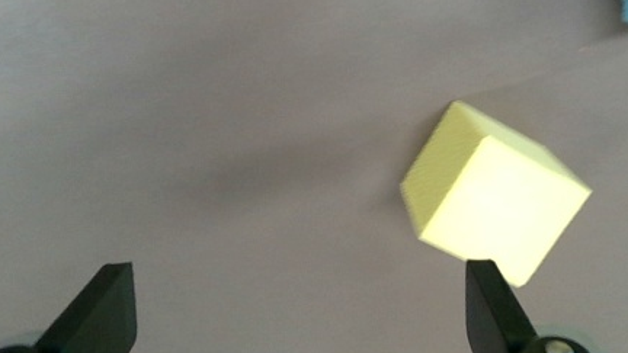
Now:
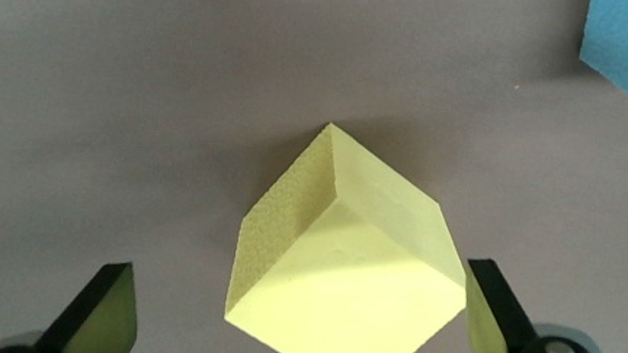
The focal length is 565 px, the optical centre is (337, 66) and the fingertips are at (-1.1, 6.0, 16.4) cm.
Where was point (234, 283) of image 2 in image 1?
[418, 217]
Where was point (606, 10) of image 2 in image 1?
out of view
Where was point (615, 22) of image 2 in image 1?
out of view
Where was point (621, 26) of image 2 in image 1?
out of view
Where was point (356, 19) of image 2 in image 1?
[460, 23]
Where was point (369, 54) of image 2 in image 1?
[473, 46]
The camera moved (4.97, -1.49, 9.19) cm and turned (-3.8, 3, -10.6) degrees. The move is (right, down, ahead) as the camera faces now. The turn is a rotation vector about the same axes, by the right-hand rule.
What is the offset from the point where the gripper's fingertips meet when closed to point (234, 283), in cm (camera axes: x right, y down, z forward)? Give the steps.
Match in image 1: (418, 217)
Lens distortion: small
Without the rotation = (418, 217) rotated by (3.8, -3, 10.6) degrees = (362, 186)
Shift in x = 362 − 234 = 128 px
Pixels from centre = 362 − 337 = 25 px
Depth = (focal length × move right − pixels from centre × move ahead) ÷ shift = (565 × 4.97 − 25 × 9.19) ÷ 128 = (2808.05 − 229.75) ÷ 128 = 2578.3 ÷ 128 = 20.1 cm
Right of the camera = (x − centre x) × depth ÷ focal length = (234 − 337) × 20.1 ÷ 565 = -3.7 cm
Down from the camera = (y − centre y) × depth ÷ focal length = (283 − 66) × 20.1 ÷ 565 = 7.7 cm
Offset = (right, down, depth) − fingertips = (-3.7, 7.7, 20.1) − (-1.1, 6.0, 16.4) = (-2.6, 1.7, 3.7) cm
Would the fingertips close on that exact spot? no
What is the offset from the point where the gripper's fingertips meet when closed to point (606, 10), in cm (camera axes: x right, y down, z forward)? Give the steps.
Match in image 1: out of view, so can't triangulate
Estimated depth ≈ 20.2 cm
Right of the camera = (x − centre x) × depth ÷ focal length = (606 − 337) × 20.2 ÷ 565 = 9.6 cm
Down from the camera = (y − centre y) × depth ÷ focal length = (10 − 66) × 20.2 ÷ 565 = -2.0 cm
Offset = (right, down, depth) − fingertips = (9.6, -2.0, 20.2) − (-1.1, 6.0, 16.4) = (10.7, -8.0, 3.8) cm
Would the fingertips close on that exact spot? no
